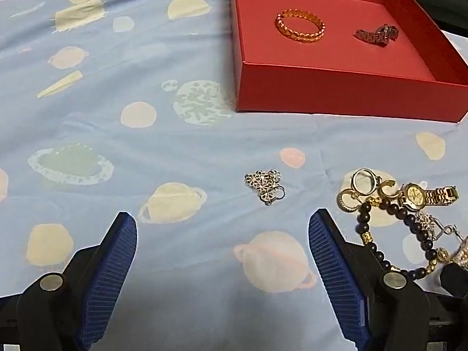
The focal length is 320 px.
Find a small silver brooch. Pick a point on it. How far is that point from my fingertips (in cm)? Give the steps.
Where the fingertips would meet: at (223, 220), depth ≈ 13.1 cm
Small silver brooch: at (265, 184), depth ≈ 21.6 cm
Forward = object depth − fingertip depth = 21.6 − 13.1 = 8.5 cm
Right of the fingertips ≈ 2.8 cm
Down from the fingertips ≈ -0.2 cm
Distance = √(forward² + right² + down²) = √(8.5² + 2.8² + (-0.2)²) = 9.0 cm
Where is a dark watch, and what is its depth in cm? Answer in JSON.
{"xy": [376, 34], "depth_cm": 33.0}
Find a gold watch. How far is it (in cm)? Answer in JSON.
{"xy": [425, 194], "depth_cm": 21.1}
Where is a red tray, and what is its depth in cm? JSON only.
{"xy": [357, 90], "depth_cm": 23.5}
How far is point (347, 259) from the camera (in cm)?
8.4
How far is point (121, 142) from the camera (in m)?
0.23
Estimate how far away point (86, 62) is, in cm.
28.2
